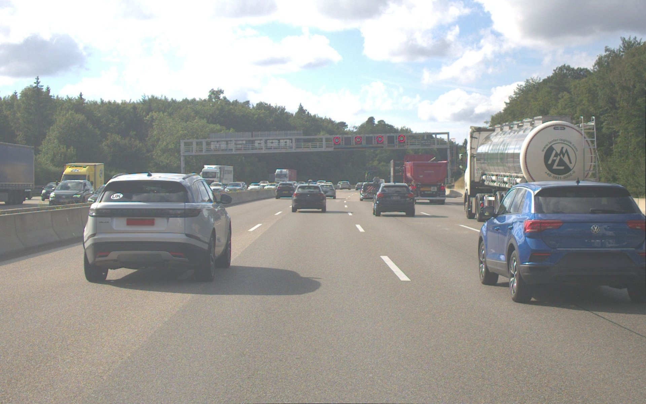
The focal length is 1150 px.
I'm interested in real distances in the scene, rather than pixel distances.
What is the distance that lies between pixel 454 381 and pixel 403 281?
8958 mm

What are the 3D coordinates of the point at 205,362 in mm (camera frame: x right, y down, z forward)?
(-994, 1401, 9899)

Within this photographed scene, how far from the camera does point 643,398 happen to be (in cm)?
810

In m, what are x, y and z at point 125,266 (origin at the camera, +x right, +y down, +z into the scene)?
(-2.59, 0.90, 15.31)

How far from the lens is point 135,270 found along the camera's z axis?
1537 centimetres

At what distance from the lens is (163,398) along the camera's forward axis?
26.7 feet

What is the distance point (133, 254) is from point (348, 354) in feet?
18.2

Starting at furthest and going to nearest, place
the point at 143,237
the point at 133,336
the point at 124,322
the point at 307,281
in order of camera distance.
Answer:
the point at 307,281 > the point at 143,237 > the point at 124,322 > the point at 133,336

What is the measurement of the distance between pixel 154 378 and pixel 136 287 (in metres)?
7.74

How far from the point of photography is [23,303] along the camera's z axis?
14445 mm

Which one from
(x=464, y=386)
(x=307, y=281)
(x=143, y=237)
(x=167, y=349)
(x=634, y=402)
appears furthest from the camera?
(x=307, y=281)

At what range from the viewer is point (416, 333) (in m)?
11.8

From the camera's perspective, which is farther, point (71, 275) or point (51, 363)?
point (71, 275)

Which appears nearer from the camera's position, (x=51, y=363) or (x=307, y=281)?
(x=51, y=363)

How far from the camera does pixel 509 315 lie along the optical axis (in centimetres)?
1323

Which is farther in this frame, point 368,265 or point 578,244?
point 368,265

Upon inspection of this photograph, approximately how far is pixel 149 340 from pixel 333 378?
2.78m

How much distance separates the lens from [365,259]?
22.8 meters

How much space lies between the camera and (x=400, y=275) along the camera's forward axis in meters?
18.9

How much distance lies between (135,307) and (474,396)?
6.66 metres

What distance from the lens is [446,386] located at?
28.7 feet

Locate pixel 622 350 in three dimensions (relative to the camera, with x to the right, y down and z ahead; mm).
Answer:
(2735, 1377, 10443)

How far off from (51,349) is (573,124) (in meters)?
26.4
